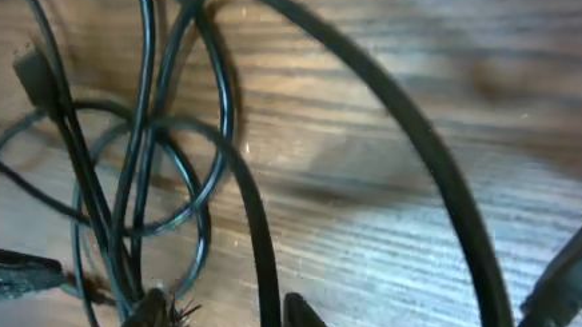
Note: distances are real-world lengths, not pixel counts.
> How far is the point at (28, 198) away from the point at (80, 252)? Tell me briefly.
Close to 46 millimetres.
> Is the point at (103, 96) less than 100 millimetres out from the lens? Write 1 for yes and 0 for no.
0
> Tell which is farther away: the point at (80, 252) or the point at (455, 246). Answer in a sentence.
The point at (80, 252), it's more distant.
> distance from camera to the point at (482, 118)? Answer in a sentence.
It's 123 millimetres away.
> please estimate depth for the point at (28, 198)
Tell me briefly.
About 233 millimetres.
